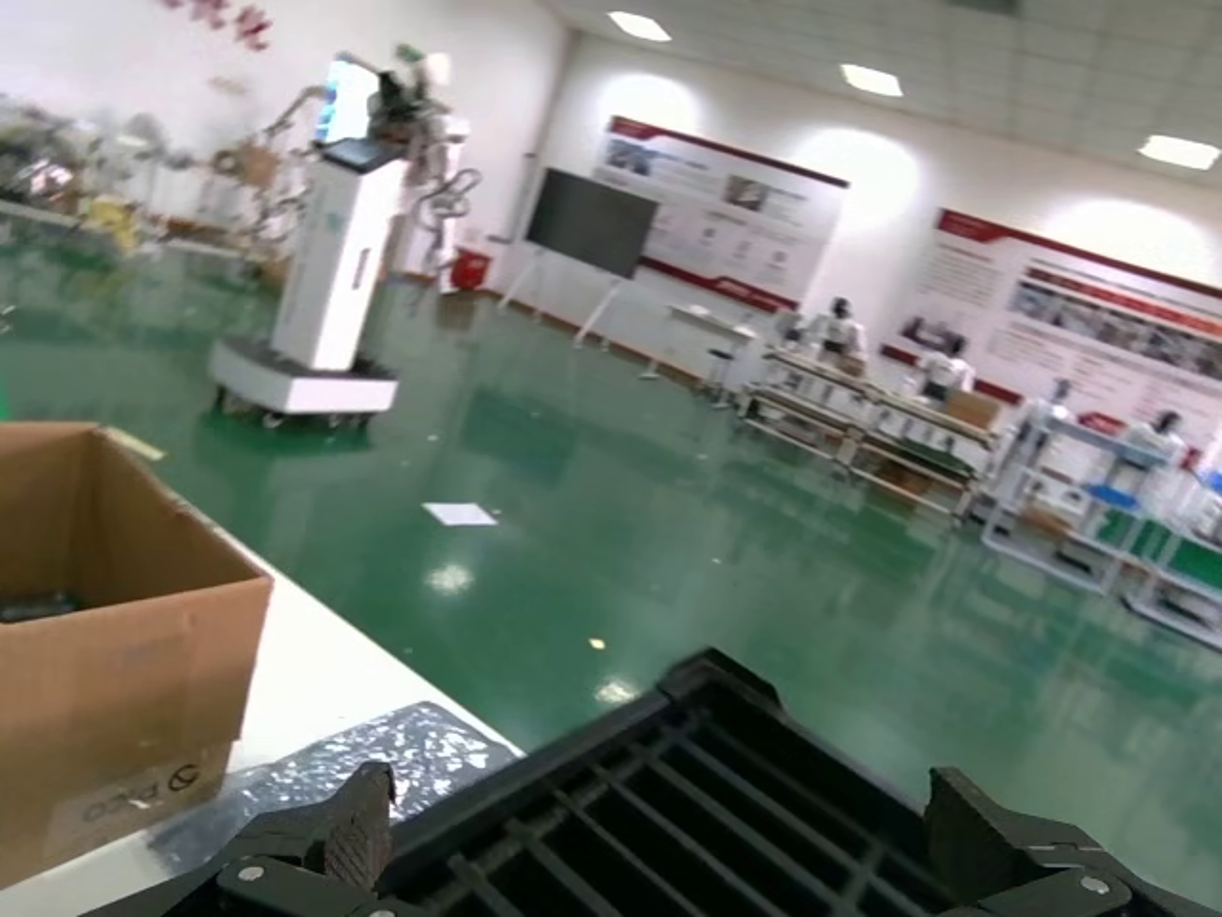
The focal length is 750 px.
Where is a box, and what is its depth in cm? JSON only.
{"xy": [125, 688], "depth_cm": 38.9}
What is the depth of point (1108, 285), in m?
7.751
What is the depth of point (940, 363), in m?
7.514
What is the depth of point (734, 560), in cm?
368.1
